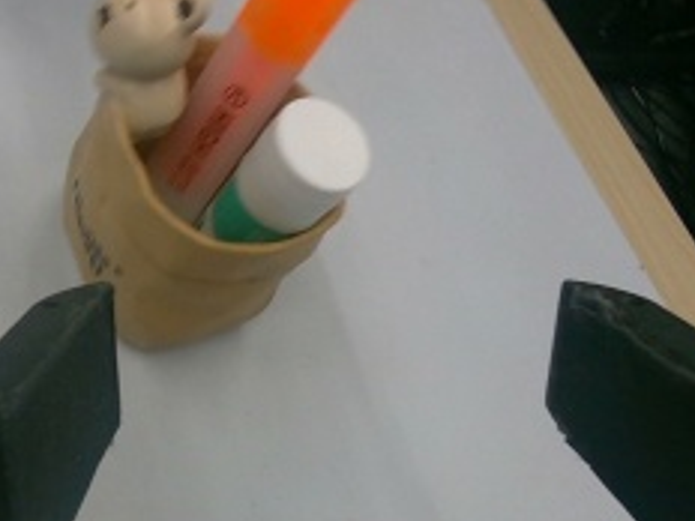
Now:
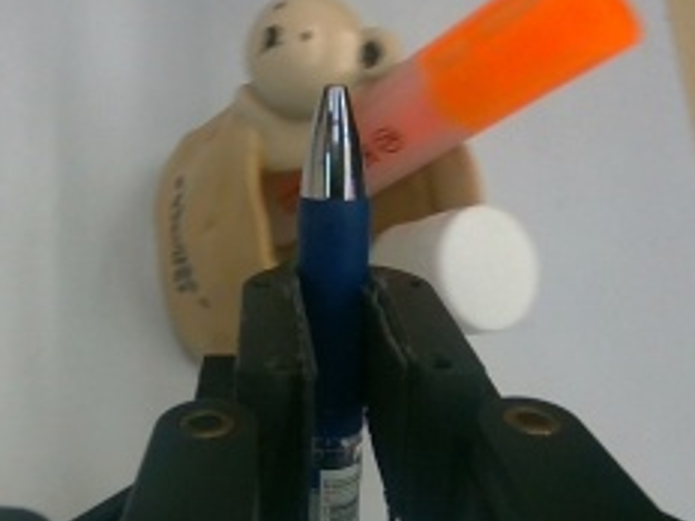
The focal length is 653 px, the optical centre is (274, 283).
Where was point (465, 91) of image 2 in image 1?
[279, 32]
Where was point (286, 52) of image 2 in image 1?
[118, 22]
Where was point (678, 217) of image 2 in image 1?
[541, 151]
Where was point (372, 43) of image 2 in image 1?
[185, 0]
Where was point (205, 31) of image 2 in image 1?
[79, 80]
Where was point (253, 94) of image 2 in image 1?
[108, 72]
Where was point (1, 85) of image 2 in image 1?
out of view
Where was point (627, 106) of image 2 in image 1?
[469, 72]
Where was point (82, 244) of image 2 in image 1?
[7, 268]
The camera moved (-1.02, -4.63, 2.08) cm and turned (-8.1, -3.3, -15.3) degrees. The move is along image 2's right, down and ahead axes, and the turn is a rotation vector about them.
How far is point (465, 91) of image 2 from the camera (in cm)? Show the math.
Match in image 1: (279, 32)
Lens distortion: small
Corrected for the turn = (279, 32) rotated by (8.1, 3.3, 15.3) degrees = (402, -65)
Parallax in y = -65 - 91 = -156 px
Pixels from centre = -65 - 283 = -348 px
Depth = (focal length * move down - pixels from centre * move ahead) / parallax = (653 * (-4.63) - (-348) * 2.08) / (-156) = (-3023.39 - (-723.84)) / (-156) = -2299.55 / (-156) = 14.7 cm
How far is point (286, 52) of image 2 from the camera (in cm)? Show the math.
Match in image 1: (118, 22)
Lens distortion: small
Corrected for the turn = (118, 22) rotated by (8.1, 3.3, 15.3) degrees = (238, -118)
Parallax in y = -118 - 52 = -170 px
Pixels from centre = -118 - 283 = -401 px
Depth = (focal length * move down - pixels from centre * move ahead) / parallax = (653 * (-4.63) - (-401) * 2.08) / (-170) = (-3023.39 - (-834.08)) / (-170) = -2189.31 / (-170) = 12.9 cm
